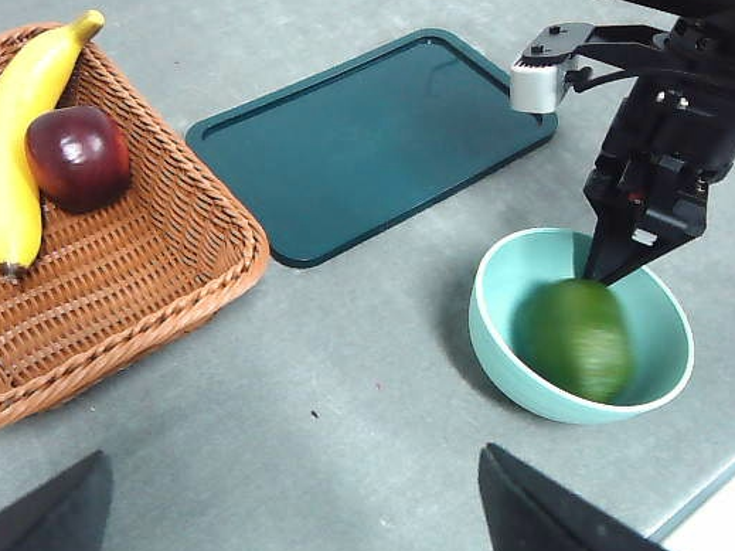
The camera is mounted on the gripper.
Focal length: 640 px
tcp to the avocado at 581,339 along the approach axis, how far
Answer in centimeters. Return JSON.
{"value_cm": 21.9}
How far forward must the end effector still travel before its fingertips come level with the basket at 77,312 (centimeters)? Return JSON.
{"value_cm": 27.0}
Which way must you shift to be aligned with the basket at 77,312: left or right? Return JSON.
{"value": "left"}
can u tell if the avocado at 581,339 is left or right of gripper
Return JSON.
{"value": "right"}
